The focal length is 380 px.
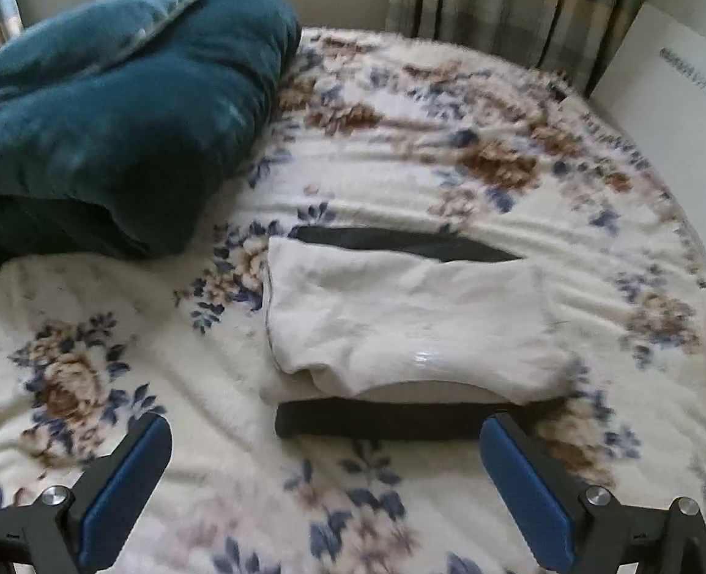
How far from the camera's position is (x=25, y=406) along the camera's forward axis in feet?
0.964

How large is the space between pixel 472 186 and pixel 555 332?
0.300 metres

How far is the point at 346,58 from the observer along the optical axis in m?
0.791

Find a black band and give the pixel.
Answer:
(388, 420)

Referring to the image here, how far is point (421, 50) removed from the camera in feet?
2.879

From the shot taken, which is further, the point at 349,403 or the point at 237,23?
the point at 237,23

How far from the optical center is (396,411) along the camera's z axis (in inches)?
13.07

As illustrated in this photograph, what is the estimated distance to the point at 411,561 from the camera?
0.907 feet

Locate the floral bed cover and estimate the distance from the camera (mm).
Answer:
(382, 532), 291 mm

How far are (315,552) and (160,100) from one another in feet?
1.627

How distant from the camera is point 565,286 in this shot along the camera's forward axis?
46.8cm

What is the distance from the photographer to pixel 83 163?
29.0 cm

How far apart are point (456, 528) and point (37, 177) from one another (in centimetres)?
58.7

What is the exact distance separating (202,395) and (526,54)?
1.442 m

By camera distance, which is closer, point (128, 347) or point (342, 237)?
point (128, 347)

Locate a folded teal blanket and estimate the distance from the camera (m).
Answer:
(100,134), 0.298 m

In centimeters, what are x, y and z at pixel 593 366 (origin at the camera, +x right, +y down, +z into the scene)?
(31.4, 9.7, 40.6)

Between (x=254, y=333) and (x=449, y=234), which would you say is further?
(x=449, y=234)

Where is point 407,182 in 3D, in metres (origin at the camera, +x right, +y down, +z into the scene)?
(0.084, -0.158, 0.548)

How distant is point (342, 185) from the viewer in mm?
530
